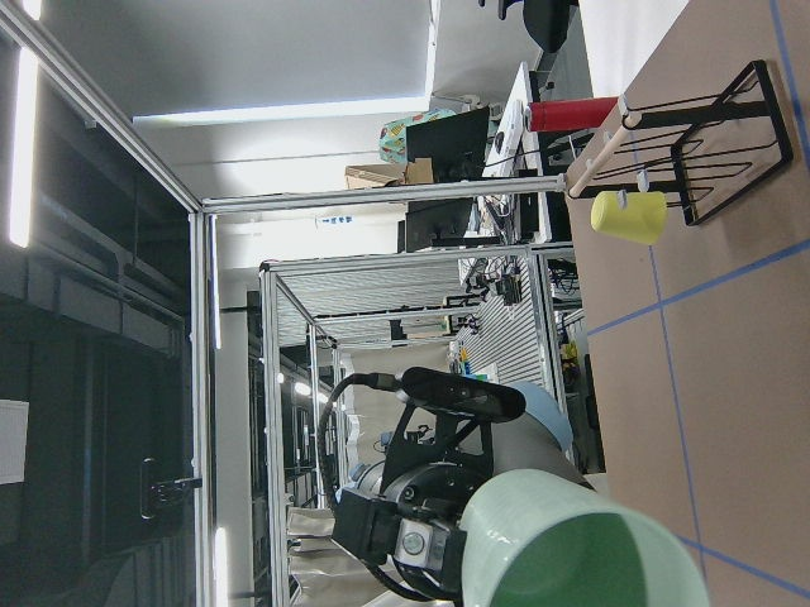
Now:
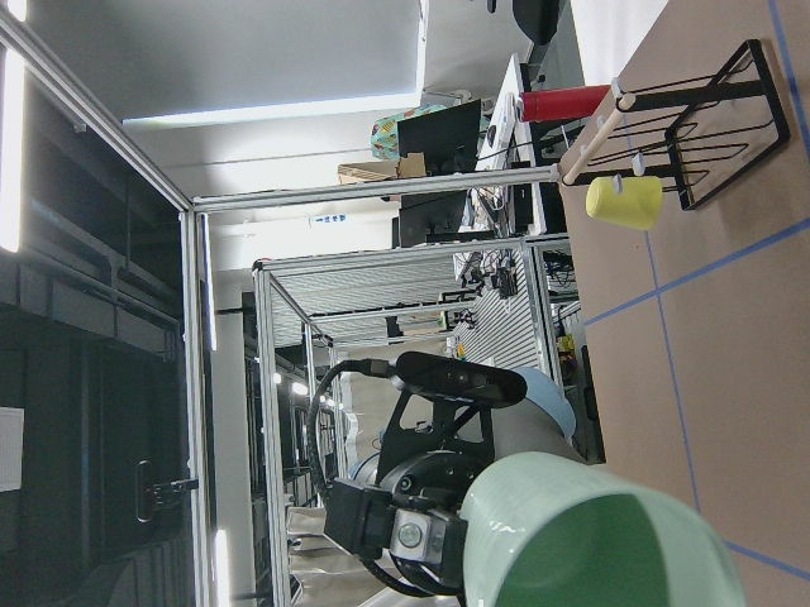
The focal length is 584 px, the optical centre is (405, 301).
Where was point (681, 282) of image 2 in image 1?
[683, 296]
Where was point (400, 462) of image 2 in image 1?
[404, 472]
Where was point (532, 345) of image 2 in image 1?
[535, 353]
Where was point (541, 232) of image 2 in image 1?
[546, 239]
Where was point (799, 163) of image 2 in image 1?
[801, 184]
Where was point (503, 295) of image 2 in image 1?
[507, 301]
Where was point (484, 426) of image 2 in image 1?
[484, 440]
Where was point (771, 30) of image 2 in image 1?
[776, 51]
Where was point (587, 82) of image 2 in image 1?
[596, 93]
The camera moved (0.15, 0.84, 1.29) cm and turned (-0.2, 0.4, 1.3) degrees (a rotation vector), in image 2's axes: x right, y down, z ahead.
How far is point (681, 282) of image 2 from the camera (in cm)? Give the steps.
Same point in image 1: (683, 296)
Lens distortion: small
Corrected for the turn = (683, 296) rotated by (0.2, -0.4, -1.3) degrees = (678, 288)
Disparity in y = 288 − 282 = 6 px, too small to triangulate
Depth by eye ≈ 92.1 cm
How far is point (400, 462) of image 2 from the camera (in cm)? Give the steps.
Same point in image 1: (404, 472)
Lens distortion: small
Corrected for the turn = (404, 472) rotated by (0.2, -0.4, -1.3) degrees = (404, 470)
Disparity in y = 470 − 462 = 8 px, too small to triangulate
Depth by eye ≈ 36.3 cm
